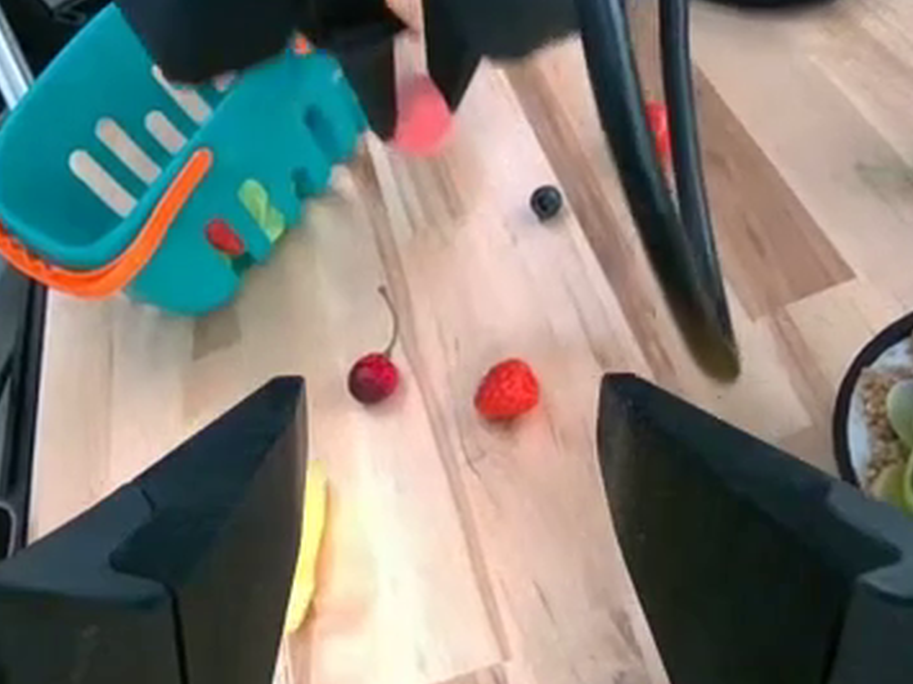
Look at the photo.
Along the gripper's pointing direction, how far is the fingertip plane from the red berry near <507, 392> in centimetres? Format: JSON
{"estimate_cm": 20.7}
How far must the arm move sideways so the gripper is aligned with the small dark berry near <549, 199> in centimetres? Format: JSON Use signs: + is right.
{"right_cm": 6.9}
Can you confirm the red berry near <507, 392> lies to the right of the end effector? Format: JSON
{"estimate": true}
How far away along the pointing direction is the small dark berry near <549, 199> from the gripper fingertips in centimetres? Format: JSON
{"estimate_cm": 29.5}
